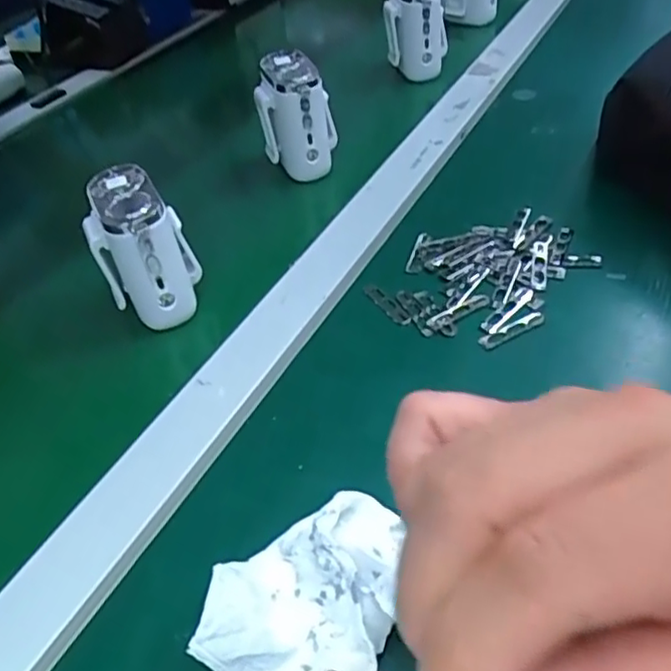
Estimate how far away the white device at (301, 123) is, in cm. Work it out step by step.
Endpoints: (280, 50), (310, 181)
Real span ≈ 10.8 cm
Span in pixels = √((310 − 280)² + (181 − 50)²) = 134 px
Focal length ≈ 650 px
Distance = focal length × real span ÷ span in pixels = 650 × 10.8 ÷ 134 = 52.4 cm
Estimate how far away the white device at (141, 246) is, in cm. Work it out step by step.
Endpoints: (104, 169), (180, 325)
Real span ≈ 10.8 cm
Span in pixels = √((180 − 104)² + (325 − 169)²) = 174 px
Distance = focal length × real span ÷ span in pixels = 650 × 10.8 ÷ 174 = 40.3 cm
